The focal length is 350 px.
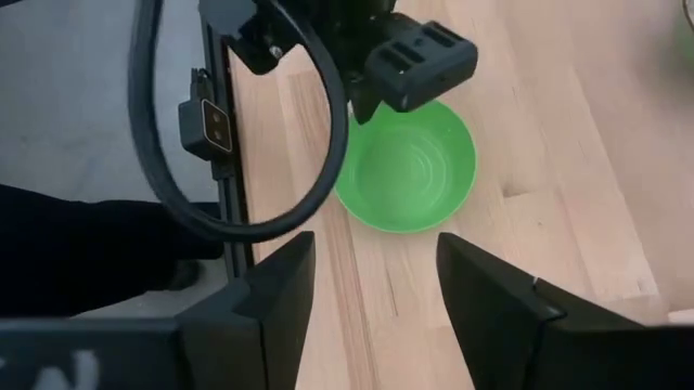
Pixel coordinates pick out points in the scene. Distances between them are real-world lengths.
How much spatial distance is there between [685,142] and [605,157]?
6.4cm

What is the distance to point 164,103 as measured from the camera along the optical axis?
131.9 cm

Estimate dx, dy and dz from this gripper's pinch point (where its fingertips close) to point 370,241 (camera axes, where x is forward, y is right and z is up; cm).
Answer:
(21.8, 1.1, -2.4)

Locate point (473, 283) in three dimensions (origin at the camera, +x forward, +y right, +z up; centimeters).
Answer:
(8.3, 3.0, -2.1)

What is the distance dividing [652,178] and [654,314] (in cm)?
11.3

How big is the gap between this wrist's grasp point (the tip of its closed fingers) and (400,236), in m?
0.22

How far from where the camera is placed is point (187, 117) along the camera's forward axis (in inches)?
12.49

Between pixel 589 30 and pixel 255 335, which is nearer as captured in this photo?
pixel 255 335

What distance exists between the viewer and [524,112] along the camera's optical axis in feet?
1.07

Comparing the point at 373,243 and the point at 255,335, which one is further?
the point at 373,243

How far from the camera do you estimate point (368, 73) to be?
0.18 metres

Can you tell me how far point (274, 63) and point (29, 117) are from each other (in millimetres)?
1822

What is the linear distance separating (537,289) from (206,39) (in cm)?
42.9

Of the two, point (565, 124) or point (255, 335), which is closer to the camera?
point (255, 335)

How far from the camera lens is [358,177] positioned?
0.34 meters

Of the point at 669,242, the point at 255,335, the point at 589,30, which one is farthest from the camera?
the point at 589,30

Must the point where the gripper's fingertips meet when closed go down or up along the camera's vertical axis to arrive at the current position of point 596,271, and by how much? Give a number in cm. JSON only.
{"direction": "down", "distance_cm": 4.5}

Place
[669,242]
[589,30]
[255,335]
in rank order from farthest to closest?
[589,30] → [669,242] → [255,335]

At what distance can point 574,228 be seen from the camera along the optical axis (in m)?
0.30

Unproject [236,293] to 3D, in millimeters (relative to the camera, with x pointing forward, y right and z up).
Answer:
(65, -21, -18)

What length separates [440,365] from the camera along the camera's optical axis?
29.9 centimetres

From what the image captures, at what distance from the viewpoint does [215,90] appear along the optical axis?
383 millimetres

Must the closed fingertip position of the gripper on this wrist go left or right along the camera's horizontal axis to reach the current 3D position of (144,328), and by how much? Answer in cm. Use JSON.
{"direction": "left", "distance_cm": 3.0}

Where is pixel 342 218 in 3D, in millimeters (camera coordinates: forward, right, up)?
(336, -5, -22)

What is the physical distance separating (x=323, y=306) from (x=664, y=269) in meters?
0.29

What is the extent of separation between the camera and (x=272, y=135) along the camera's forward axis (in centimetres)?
36.5
